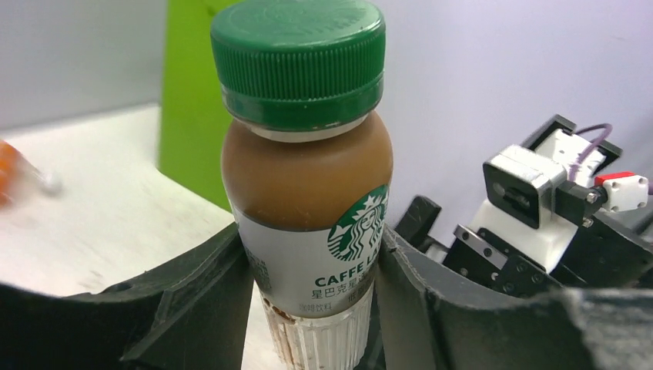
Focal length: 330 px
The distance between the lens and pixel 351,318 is 12.9 centimetres.
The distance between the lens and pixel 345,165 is 8.3 centimetres.
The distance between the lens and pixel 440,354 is 6.1 centimetres.
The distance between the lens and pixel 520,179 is 19.4 centimetres.
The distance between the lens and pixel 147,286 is 7.4 centimetres.
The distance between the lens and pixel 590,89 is 61.3 centimetres.
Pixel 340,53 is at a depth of 6.6 centimetres.
